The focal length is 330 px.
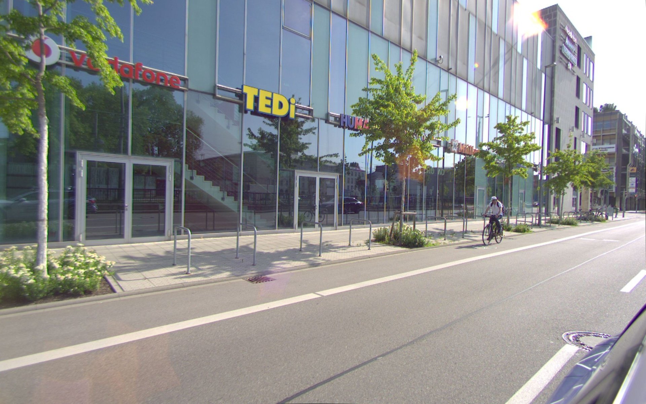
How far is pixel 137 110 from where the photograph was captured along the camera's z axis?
960cm

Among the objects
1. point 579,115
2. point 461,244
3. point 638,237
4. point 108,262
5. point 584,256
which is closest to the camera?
point 108,262

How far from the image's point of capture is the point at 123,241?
30.8 ft

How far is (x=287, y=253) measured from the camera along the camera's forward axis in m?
9.01

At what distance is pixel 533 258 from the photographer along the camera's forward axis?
29.7 feet

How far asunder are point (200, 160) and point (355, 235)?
6816 millimetres

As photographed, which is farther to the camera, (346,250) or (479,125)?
(479,125)

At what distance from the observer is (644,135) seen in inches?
3140

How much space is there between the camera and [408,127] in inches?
456

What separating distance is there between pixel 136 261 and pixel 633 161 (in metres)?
94.6

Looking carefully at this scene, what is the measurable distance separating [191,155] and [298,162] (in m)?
5.99

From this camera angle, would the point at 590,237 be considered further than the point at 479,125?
No

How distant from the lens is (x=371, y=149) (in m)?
11.7

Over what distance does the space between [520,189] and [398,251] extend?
24.2 m

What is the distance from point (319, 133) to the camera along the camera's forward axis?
13945 mm

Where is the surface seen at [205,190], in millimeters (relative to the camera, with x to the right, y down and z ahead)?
(-3895, -261, 11471)

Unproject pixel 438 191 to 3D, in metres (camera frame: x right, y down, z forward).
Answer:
(7.25, -0.38, 20.15)

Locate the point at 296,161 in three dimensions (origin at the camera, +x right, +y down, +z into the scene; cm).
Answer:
(-118, -188, 1770)

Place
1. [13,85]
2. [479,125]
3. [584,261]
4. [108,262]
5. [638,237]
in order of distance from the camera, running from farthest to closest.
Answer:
[479,125] > [638,237] > [584,261] > [108,262] > [13,85]

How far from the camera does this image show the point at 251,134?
16.0 meters

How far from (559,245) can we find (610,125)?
269ft

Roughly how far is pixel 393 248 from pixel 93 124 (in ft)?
29.7

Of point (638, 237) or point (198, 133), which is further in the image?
point (638, 237)
